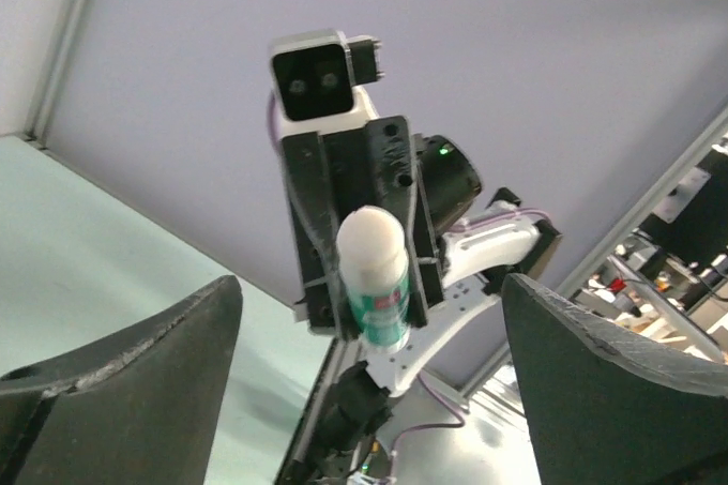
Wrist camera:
Q: Euclidean distance, fingertips → the glue stick near x=370, y=232? I need it in cm. Roughly is fine.
A: Around 3 cm
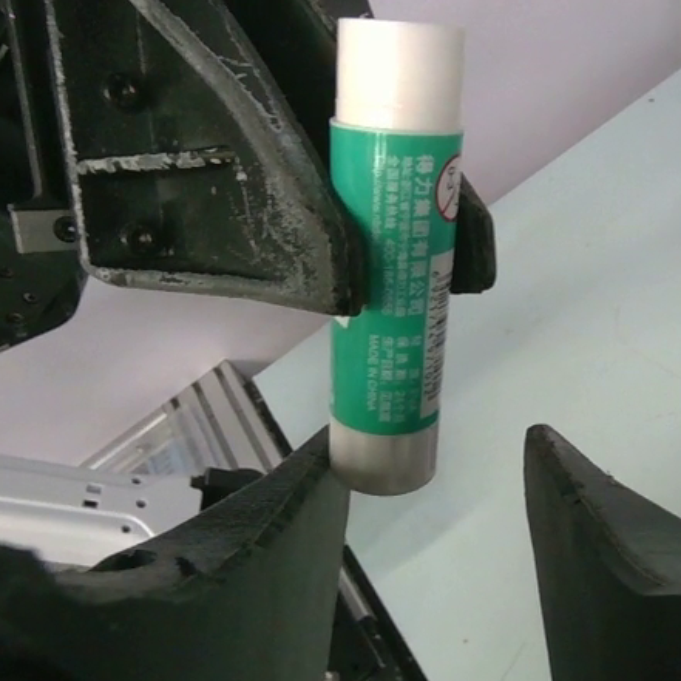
Q: Euclidean distance, fingertips → the green label near x=393, y=169? I need it in cm. Roughly is fine.
A: Around 7 cm
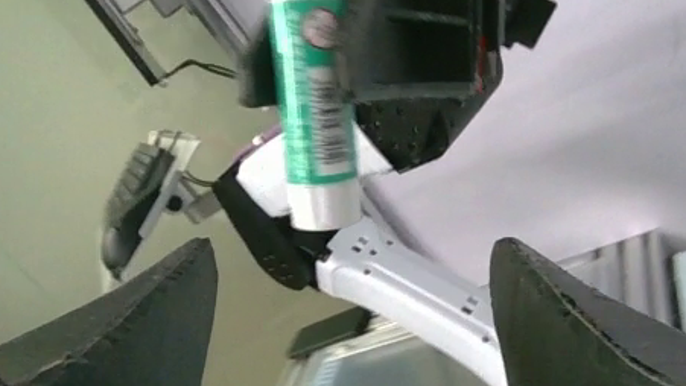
Q: Euclidean distance, fingertips → the green label near x=318, y=142? I need it in cm. Roughly is fine.
A: Around 3 cm
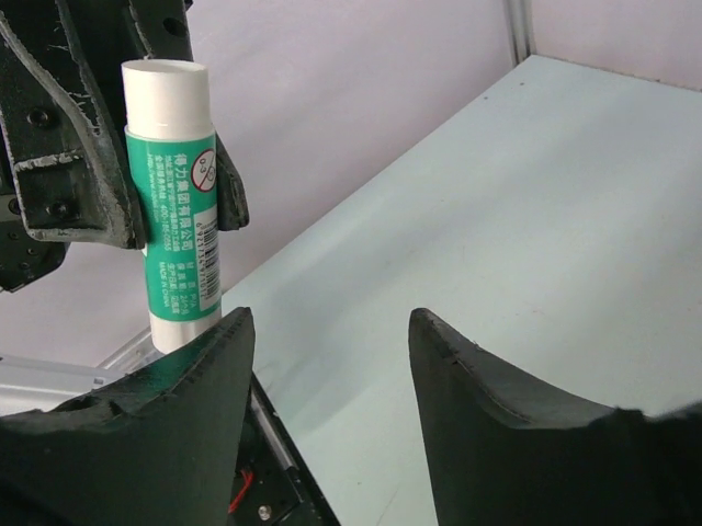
Q: Euclidean distance, fingertips → the green label near x=173, y=167? I need it in cm. Roughly is fine.
A: Around 7 cm
